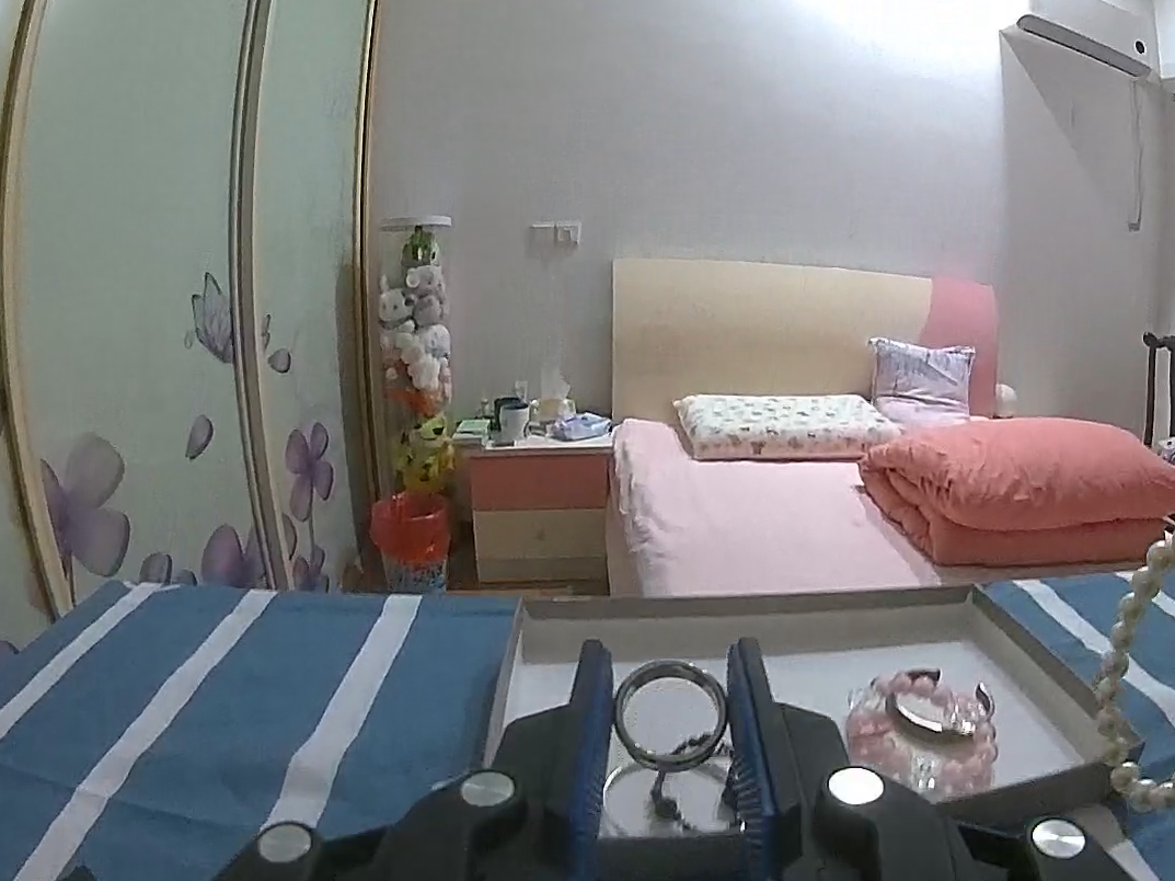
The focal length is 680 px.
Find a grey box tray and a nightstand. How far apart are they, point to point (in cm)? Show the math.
Grey box tray: at (828, 644), depth: about 44.0 cm
Nightstand: at (537, 496), depth: about 206.4 cm
Difference in the image plane: about 53.4 cm
Depth difference = 206.4 - 44.0 = 162.4 cm
Total distance = sqrt(difference in the image plane^2 + depth difference^2) = sqrt(53.4^2 + 162.4^2) = 171.0 cm
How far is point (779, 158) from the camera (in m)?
2.165
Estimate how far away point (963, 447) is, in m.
1.364
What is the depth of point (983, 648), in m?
0.428
